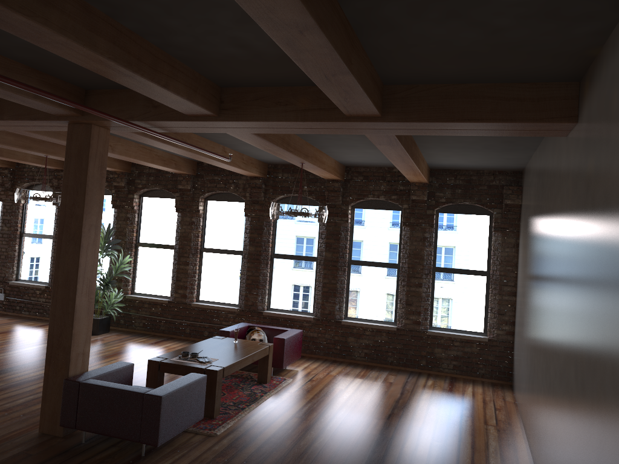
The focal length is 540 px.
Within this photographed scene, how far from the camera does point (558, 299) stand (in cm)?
438

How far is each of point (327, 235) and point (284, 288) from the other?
1303 mm

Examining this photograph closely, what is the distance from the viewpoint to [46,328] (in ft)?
33.6

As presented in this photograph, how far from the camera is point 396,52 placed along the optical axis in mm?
3612

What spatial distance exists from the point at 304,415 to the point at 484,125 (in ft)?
13.2

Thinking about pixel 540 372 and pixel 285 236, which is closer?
pixel 540 372

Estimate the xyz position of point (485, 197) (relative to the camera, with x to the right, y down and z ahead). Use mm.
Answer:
(2871, -163, 8726)

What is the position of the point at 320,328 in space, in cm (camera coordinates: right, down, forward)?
(19, 213, 942)

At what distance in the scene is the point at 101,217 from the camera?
18.2 feet

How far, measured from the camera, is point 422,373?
8767 mm

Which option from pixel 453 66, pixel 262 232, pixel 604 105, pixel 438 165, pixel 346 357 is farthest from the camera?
pixel 262 232

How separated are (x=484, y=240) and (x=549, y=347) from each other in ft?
14.1

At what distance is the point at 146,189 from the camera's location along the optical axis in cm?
1065

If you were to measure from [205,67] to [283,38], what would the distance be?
164 centimetres

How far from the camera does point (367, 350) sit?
915cm

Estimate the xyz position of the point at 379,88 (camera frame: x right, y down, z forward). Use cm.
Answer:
(55, -93, 418)

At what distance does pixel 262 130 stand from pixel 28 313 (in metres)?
8.80

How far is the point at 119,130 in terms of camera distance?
5.61 m

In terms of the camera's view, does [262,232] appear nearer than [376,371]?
No

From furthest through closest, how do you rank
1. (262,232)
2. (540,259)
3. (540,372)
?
(262,232), (540,259), (540,372)

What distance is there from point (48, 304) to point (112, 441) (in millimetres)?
6951

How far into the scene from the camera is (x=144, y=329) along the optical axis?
1044 centimetres

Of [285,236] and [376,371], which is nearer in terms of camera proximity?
[376,371]
